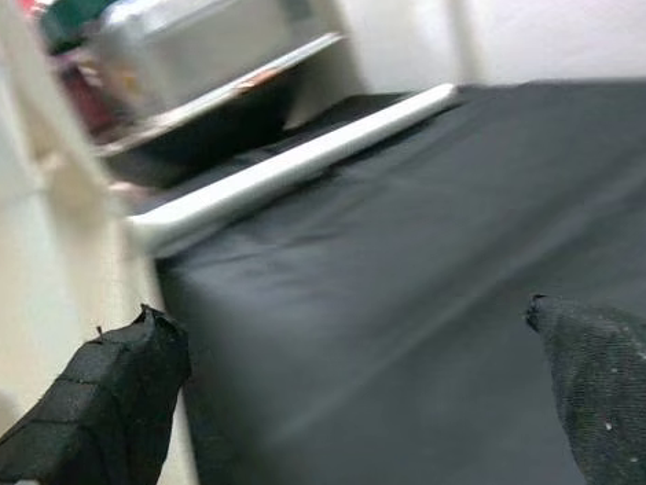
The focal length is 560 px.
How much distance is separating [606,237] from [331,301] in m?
0.171

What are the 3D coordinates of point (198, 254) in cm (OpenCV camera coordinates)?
(-12.5, 1.3, 56.9)

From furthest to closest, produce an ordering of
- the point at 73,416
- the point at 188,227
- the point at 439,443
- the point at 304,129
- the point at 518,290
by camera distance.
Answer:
the point at 304,129 > the point at 188,227 > the point at 518,290 > the point at 439,443 > the point at 73,416

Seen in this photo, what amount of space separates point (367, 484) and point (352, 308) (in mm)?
144

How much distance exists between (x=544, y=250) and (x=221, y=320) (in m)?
0.231

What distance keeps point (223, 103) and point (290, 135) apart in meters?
0.118

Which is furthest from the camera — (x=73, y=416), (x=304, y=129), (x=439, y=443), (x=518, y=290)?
(x=304, y=129)

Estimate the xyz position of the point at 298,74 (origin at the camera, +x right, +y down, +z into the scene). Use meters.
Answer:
(-0.032, -0.225, 0.773)

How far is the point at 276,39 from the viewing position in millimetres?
785

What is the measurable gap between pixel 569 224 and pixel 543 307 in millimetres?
261

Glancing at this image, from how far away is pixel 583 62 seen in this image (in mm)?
562

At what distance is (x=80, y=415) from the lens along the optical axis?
6.7 cm

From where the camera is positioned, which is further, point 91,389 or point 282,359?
point 282,359

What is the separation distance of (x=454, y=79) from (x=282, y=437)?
58.0cm

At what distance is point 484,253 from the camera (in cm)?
35.1

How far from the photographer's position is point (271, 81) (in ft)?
2.465

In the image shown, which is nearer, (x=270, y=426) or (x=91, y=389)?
(x=91, y=389)

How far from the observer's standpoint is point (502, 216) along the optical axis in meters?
0.384

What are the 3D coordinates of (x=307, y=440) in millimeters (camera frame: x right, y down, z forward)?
(-7, 95, 265)

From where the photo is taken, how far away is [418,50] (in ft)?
2.500

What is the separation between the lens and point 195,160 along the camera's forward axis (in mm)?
816

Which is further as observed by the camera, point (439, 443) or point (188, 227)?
point (188, 227)

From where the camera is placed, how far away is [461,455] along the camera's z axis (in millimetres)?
219
